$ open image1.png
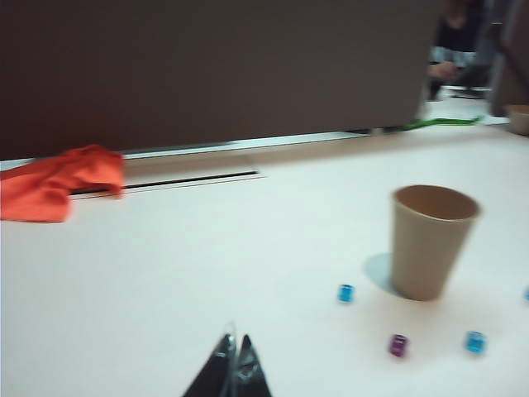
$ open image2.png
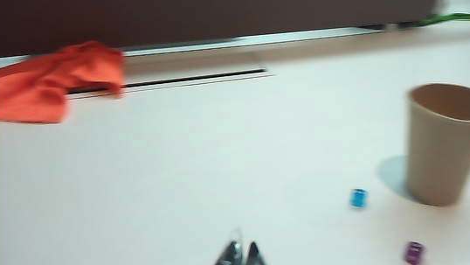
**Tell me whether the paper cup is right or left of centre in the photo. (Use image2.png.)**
right

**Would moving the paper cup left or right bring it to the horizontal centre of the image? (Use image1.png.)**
left

